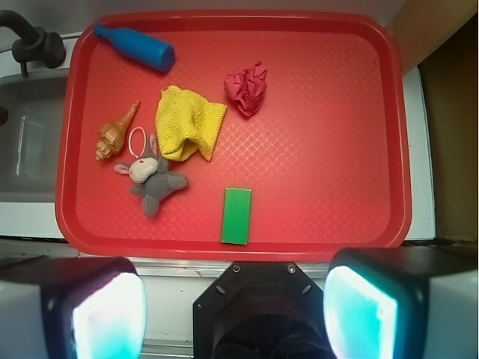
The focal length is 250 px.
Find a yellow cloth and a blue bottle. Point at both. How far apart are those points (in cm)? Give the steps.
Yellow cloth: at (187, 123), depth ~ 25.6 cm
Blue bottle: at (136, 48), depth ~ 29.1 cm
Offset across the image ~ 12.3 cm
Depth offset = 29.1 - 25.6 = 3.5 cm
Distance = sqrt(offset across the image**2 + depth offset**2) = sqrt(12.3**2 + 3.5**2) = 12.8 cm
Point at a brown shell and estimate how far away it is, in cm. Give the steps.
Location: (114, 134)
Opposite edges: (104, 125), (125, 133)
Span in pixels = sqrt((125 - 104)**2 + (133 - 125)**2) = 22 px
Real span ~ 2.5 cm
Depth = focal length * real span / span in pixels = 250 * 2.5 / 22 = 28.4 cm
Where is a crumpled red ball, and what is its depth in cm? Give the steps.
Location: (247, 87)
Opposite edges: (241, 70), (258, 110)
Span in pixels = sqrt((258 - 241)**2 + (110 - 70)**2) = 43 px
Real span ~ 4.9 cm
Depth = focal length * real span / span in pixels = 250 * 4.9 / 43 = 28.5 cm
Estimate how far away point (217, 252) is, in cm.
27.4
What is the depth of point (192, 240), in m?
0.287
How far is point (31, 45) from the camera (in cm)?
29.4
